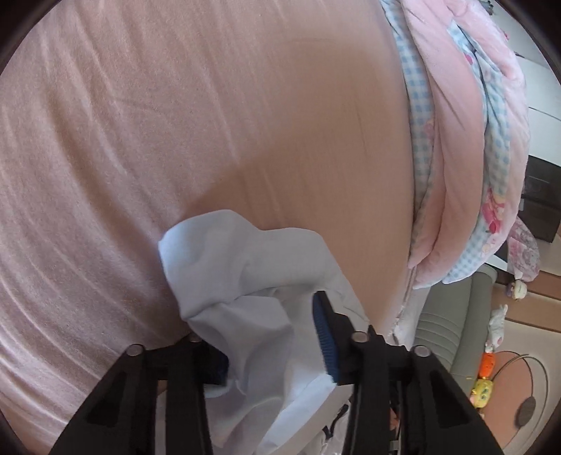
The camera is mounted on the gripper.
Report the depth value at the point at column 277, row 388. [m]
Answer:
0.073
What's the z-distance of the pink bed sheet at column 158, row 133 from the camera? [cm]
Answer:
6.0
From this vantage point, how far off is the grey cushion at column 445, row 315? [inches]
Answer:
34.2
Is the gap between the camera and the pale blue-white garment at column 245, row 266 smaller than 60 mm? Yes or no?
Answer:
no
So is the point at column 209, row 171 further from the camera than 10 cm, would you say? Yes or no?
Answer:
no
